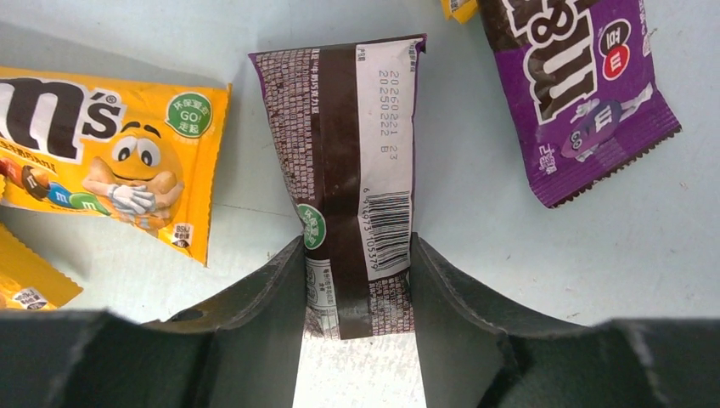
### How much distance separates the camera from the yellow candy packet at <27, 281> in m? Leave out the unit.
0.133

